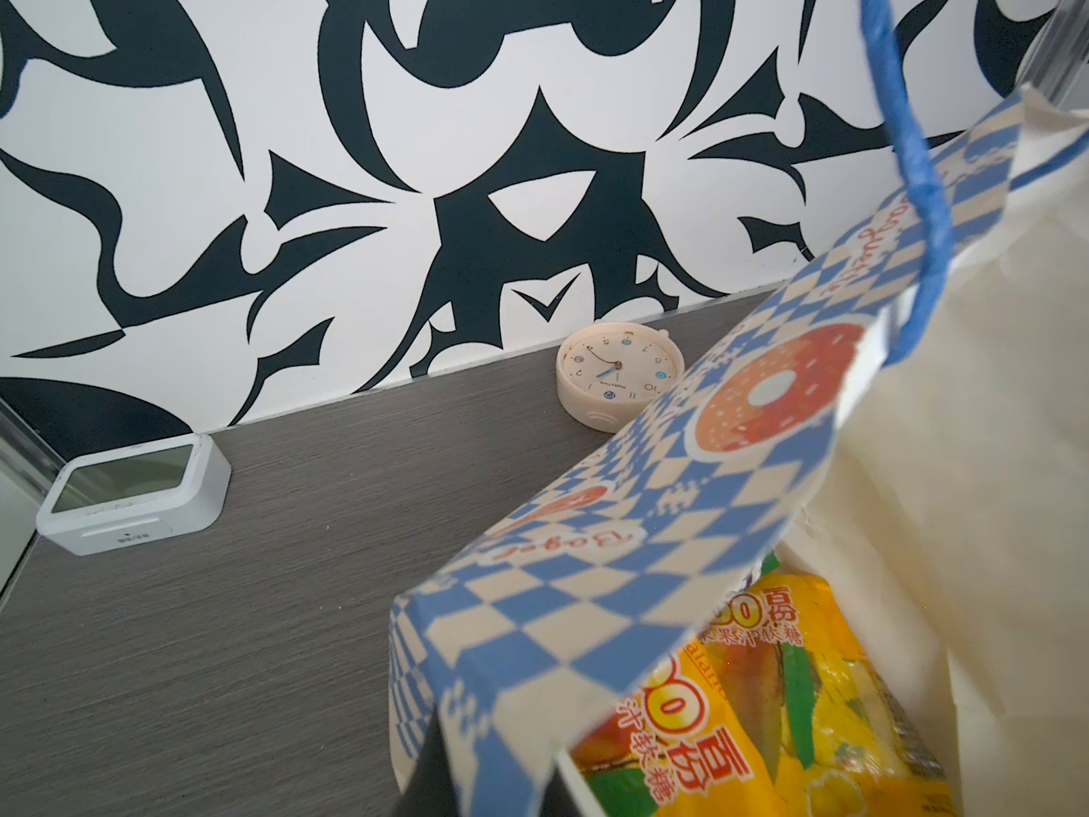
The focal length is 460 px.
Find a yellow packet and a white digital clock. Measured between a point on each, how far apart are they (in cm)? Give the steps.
Yellow packet: pixel (765, 724), depth ≈ 23.9 cm
White digital clock: pixel (148, 491), depth ≈ 39.4 cm
Gap in the image plane ≈ 44.5 cm
Depth gap = 39.4 − 23.9 = 15.5 cm
Total distance = √(gap in the image plane² + depth gap²) = √(44.5² + 15.5²) = 47.1 cm
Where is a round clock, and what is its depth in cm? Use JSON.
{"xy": [620, 364], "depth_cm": 46.4}
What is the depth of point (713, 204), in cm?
53.8
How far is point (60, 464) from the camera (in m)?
0.513
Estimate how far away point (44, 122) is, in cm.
35.2
